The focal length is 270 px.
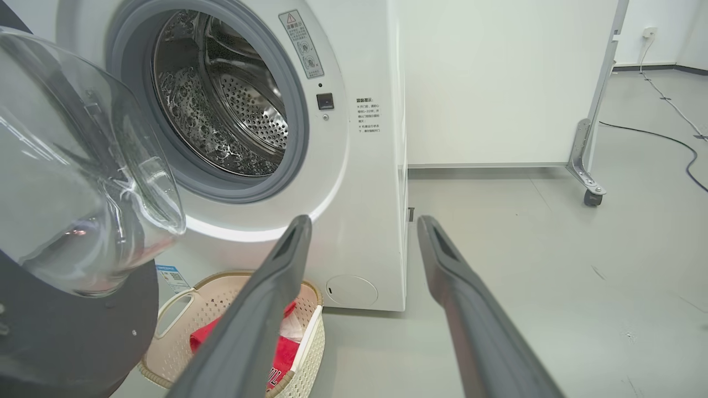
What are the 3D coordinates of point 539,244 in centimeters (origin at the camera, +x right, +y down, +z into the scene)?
(49.9, 12.4, 71.4)

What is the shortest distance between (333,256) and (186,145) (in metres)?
0.354

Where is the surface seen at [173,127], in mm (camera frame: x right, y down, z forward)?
(-333, -131, 498)

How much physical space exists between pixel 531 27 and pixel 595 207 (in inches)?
22.20

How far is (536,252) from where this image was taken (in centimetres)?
69.2

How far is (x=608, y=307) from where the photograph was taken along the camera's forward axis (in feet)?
1.764

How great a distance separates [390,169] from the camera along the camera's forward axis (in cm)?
37.9

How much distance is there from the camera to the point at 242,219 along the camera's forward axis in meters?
0.507

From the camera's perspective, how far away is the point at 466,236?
2.542ft

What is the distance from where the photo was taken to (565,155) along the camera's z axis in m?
0.897

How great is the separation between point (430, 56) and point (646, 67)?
268.0 centimetres

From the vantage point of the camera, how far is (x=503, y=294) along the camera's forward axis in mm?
596

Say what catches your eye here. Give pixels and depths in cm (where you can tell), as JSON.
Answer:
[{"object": "washer", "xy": [359, 165], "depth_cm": 38.3}, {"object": "floor cable", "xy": [664, 137]}, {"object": "wheeled white partition", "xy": [516, 88], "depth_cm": 80.8}]

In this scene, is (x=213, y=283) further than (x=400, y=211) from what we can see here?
Yes

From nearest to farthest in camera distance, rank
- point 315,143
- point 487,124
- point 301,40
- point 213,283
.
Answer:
point 301,40 < point 315,143 < point 213,283 < point 487,124

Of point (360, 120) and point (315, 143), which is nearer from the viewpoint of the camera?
point (360, 120)

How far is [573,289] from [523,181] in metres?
0.497

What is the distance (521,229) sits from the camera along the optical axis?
2.532ft
